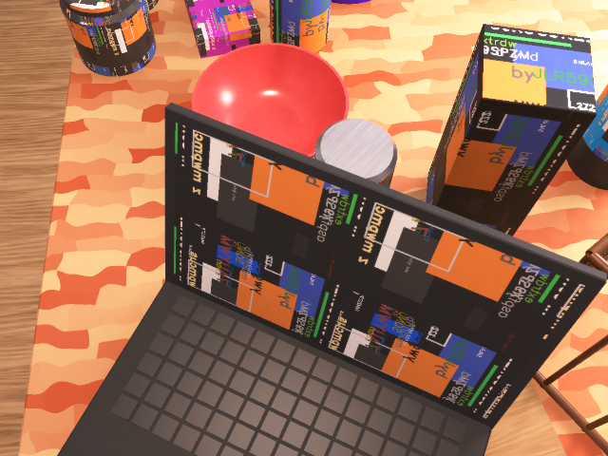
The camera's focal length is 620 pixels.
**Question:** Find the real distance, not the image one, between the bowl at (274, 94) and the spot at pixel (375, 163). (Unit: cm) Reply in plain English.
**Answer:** It's about 22.1 centimeters.

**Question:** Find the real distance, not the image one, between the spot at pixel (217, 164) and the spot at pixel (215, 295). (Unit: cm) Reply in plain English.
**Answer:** It's about 14.4 centimeters.

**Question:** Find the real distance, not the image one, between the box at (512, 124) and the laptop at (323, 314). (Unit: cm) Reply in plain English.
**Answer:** It's about 20.1 centimeters.

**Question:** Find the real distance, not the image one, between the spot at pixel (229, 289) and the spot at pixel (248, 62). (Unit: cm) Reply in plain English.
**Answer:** It's about 26.0 centimeters.

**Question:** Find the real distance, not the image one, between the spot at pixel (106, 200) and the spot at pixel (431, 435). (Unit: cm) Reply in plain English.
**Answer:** It's about 36.7 centimeters.

